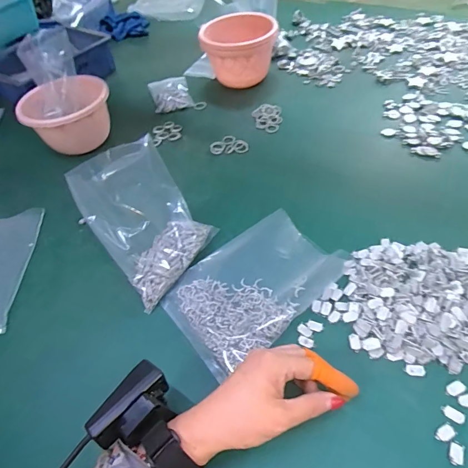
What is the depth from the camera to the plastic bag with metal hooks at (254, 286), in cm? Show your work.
Opposite edges: (200, 357), (343, 252)
Physical size across the line of sight ≈ 20.8 cm
Size in the image = √((343 − 200)² + (357 − 252)²) = 177 px
Focal length ≈ 360 px
Depth = focal length × physical size / size in the image = 360 × 20.8 / 177 = 42.3 cm
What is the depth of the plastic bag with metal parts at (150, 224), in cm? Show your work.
Opposite edges: (85, 160), (172, 286)
Physical size across the line of sight ≈ 18.4 cm
Size in the image = √((172 − 85)² + (286 − 160)²) = 153 px
Depth = focal length × physical size / size in the image = 360 × 18.4 / 153 = 43.3 cm
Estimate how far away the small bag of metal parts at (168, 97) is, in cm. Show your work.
Opposite edges: (152, 98), (188, 89)
Physical size across the line of sight ≈ 7.6 cm
Size in the image = √((188 − 152)² + (98 − 89)²) = 37 px
Depth = focal length × physical size / size in the image = 360 × 7.6 / 37 = 73.9 cm
